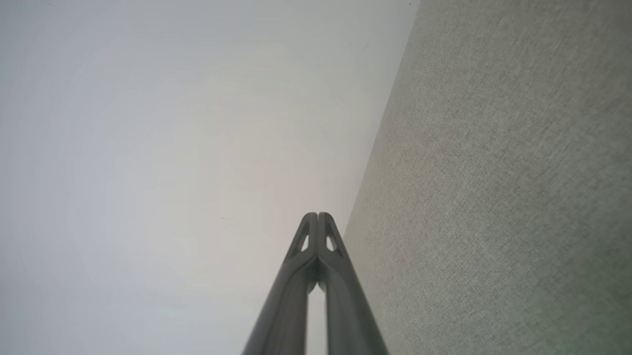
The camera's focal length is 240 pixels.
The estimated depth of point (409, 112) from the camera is 27.4cm.
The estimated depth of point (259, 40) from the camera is 46.9cm.
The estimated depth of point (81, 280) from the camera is 67.0cm.
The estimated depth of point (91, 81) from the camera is 45.7cm.
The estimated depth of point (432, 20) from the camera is 25.0cm.
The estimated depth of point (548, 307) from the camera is 11.5cm.
